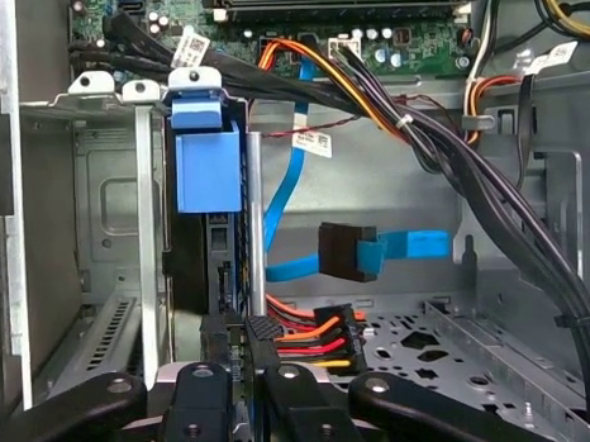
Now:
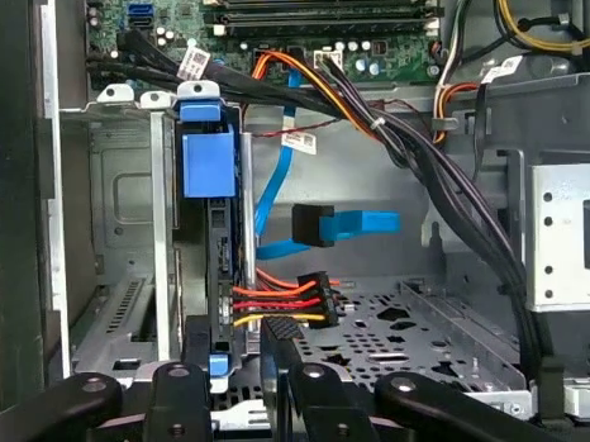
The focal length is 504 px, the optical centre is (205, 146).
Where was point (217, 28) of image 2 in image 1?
[217, 13]
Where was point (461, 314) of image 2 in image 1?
[498, 341]
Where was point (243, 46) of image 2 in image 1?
[247, 33]
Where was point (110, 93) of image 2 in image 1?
[85, 82]
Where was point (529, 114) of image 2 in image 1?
[589, 110]
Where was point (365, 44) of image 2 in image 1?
[385, 32]
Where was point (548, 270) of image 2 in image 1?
out of view
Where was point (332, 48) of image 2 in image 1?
[349, 36]
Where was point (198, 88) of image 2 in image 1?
[194, 76]
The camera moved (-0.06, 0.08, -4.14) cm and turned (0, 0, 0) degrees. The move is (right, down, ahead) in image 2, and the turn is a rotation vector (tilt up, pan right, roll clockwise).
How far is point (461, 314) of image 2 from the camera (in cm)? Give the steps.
Match in image 1: (498, 341)
Lens distortion: small
With the camera's turn undone = (498, 341) rotated by (0, 0, 0) degrees = (498, 341)
Disparity in x = 498 - 461 = 37 px
Pixels from centre = 498 - 205 = 293 px
Depth = (focal length * move right - pixels from centre * move ahead) / disparity = (504 * (-0.06) - 293 * (-4.14)) / 37 = (-30.24 - (-1213.02)) / 37 = 1182.78 / 37 = 32.0 cm
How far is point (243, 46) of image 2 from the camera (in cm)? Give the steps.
Match in image 1: (247, 33)
Lens distortion: small
With the camera's turn undone = (247, 33) rotated by (0, 0, 0) degrees = (247, 33)
Disparity in y = 33 - 46 = -13 px
Pixels from centre = 33 - 146 = -113 px
Depth = (focal length * move down - pixels from centre * move ahead) / disparity = (504 * 0.08 - (-113) * (-4.14)) / (-13) = (40.32 - 467.82) / (-13) = -427.5 / (-13) = 32.9 cm
